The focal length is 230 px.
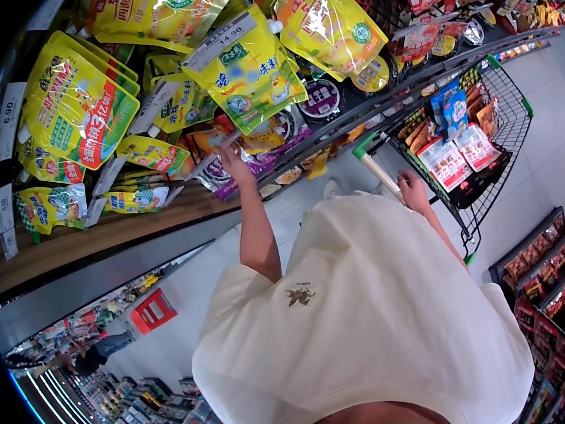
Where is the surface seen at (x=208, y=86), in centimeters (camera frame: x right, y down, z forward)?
(-12.6, -19.8, 30.7)

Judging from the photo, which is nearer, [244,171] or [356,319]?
[356,319]

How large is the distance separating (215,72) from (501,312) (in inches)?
21.61

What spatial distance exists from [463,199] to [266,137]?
2.606 ft

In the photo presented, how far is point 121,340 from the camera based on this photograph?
14.839 ft

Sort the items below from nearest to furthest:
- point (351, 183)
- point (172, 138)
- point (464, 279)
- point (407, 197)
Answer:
point (464, 279), point (172, 138), point (407, 197), point (351, 183)

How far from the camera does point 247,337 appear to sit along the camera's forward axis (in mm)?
204

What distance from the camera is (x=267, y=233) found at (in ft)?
1.795

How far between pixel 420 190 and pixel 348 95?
54.5 cm

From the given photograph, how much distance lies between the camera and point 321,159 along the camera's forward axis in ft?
4.395

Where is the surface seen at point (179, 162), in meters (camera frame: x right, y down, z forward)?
(-0.242, -0.111, 0.475)

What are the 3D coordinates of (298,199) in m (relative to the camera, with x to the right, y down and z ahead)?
(0.125, -0.098, 1.803)

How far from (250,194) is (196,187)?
0.535 m

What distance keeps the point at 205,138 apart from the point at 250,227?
34.2cm

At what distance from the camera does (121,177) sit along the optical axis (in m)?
0.449

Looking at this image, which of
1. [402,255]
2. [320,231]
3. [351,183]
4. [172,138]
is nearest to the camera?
[402,255]

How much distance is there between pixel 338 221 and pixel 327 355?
24.7cm

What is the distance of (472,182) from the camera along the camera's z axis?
0.686 meters

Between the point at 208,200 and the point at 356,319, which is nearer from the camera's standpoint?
the point at 356,319

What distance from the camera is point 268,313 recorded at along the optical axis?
0.729 feet

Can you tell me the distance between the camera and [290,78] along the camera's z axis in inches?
13.36

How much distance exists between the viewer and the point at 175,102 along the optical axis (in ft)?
1.153

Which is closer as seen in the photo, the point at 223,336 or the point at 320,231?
the point at 223,336
